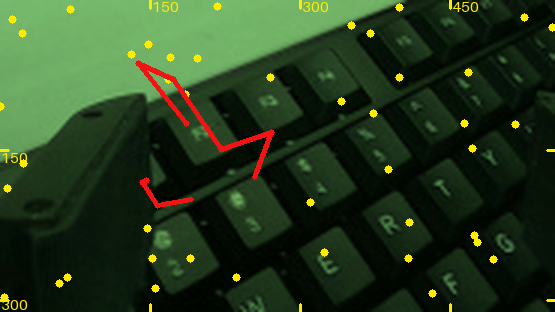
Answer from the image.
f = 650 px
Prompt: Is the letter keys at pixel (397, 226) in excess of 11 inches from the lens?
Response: No

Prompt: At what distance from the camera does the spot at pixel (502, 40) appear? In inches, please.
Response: ~7.8 inches

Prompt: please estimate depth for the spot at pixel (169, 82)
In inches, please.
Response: ~7.1 inches

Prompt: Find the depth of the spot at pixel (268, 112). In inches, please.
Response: ~6.2 inches

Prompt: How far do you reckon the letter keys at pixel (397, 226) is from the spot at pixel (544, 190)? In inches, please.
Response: ~2.3 inches

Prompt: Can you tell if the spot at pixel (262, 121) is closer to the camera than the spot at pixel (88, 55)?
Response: Yes

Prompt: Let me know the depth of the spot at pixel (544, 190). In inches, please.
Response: ~3.8 inches

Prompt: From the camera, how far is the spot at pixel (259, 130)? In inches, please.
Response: ~6.1 inches

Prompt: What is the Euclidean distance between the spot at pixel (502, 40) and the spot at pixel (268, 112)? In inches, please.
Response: ~3.4 inches

